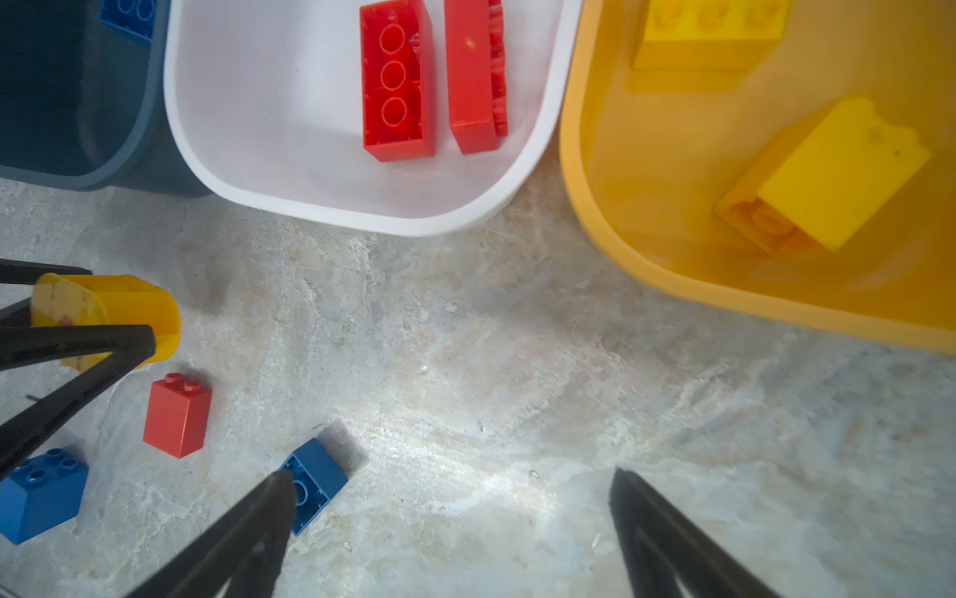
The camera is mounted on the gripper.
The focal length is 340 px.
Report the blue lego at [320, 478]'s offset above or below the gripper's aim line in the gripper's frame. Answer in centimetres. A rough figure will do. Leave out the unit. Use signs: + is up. -8
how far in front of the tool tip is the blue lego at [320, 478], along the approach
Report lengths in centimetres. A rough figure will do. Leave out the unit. 6
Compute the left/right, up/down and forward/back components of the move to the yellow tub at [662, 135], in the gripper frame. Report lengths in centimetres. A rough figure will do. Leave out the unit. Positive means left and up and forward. (-10, 8, 11)
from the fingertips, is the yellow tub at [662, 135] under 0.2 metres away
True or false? true
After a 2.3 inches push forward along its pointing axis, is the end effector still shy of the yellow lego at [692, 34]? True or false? true
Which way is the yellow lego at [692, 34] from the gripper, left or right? right
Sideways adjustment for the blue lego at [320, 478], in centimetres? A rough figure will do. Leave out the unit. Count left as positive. 7
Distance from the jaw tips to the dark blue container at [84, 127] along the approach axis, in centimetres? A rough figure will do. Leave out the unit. 20
